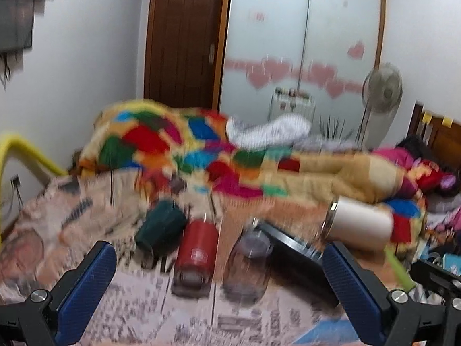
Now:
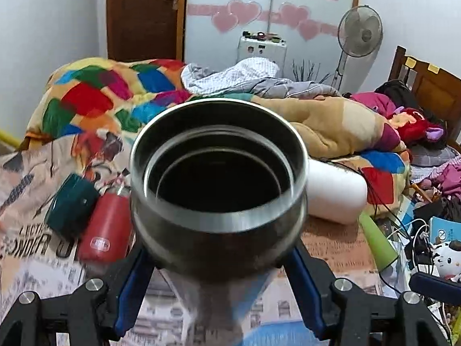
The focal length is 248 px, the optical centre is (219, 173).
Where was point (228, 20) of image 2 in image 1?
[262, 76]
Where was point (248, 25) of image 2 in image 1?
[280, 82]
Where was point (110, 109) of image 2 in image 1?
[168, 152]
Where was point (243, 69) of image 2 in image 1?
[281, 126]
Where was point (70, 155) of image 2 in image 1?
[133, 188]
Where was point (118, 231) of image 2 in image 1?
[210, 249]
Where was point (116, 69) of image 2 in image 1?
[169, 116]
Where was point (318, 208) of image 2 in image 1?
[352, 237]
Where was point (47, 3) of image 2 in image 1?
[94, 40]
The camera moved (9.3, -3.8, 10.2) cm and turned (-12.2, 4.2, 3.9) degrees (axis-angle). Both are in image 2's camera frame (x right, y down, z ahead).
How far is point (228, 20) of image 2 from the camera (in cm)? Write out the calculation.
In image 1: (262, 76)
Lens distortion: too large to triangulate
Depth ≈ 182.9 cm
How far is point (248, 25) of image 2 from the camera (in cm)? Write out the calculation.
In image 1: (280, 82)
Lens distortion: too large to triangulate
Depth ≈ 185.6 cm
